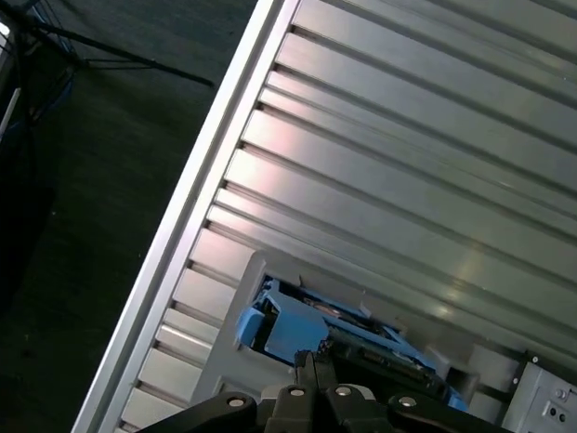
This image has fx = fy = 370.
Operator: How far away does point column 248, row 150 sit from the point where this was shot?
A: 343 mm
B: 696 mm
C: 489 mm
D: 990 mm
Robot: A
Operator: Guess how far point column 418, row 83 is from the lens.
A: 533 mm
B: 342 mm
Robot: B
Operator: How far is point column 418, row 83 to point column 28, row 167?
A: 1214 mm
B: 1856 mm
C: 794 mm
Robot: A
